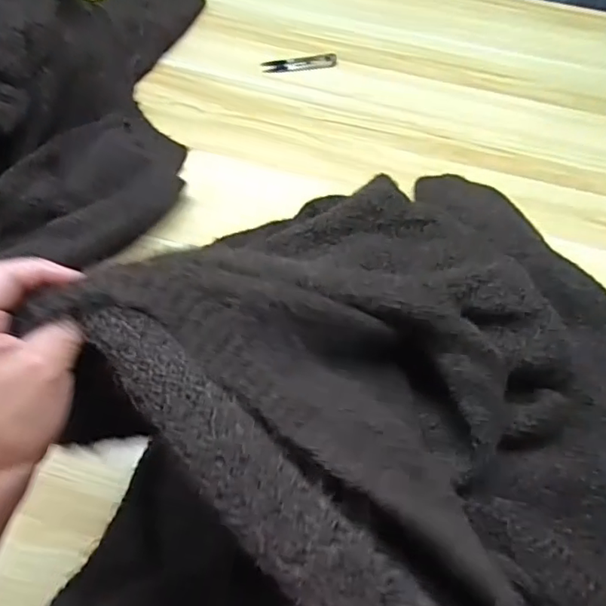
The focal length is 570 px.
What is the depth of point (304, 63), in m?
0.801
